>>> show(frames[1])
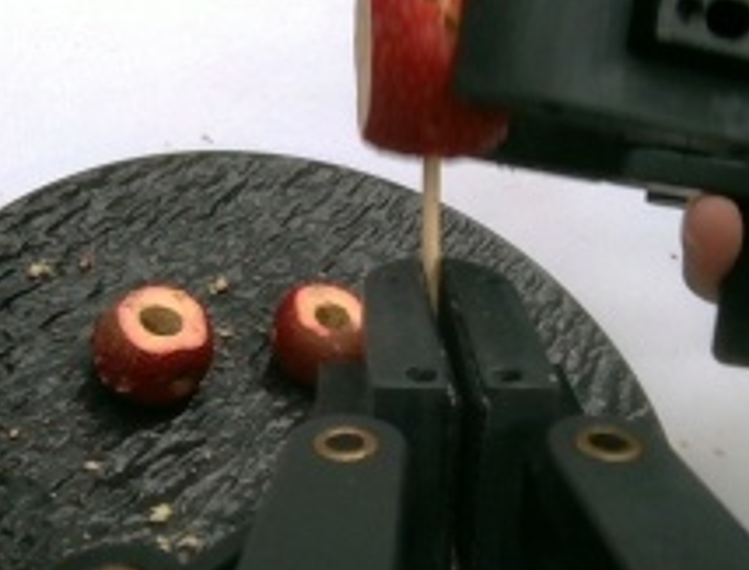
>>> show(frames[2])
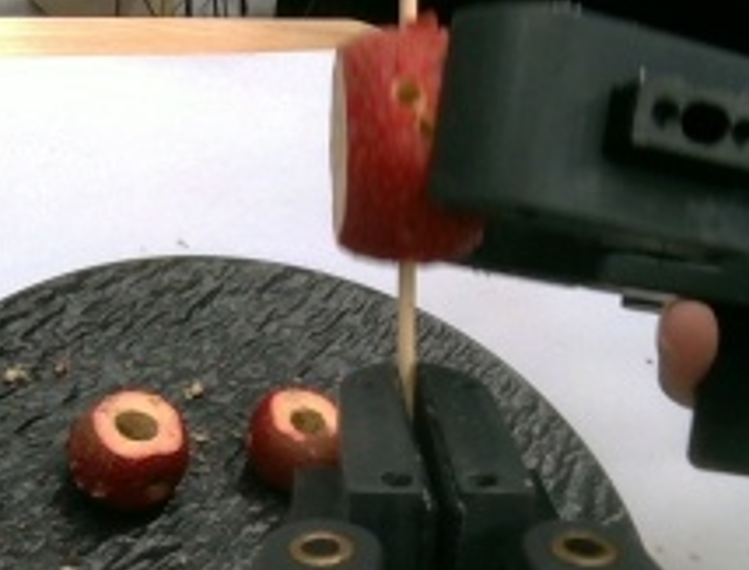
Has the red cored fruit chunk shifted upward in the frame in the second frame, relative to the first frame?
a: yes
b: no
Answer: b
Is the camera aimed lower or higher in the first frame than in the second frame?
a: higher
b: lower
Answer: b
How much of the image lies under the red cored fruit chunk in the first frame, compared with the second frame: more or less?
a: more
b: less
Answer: a
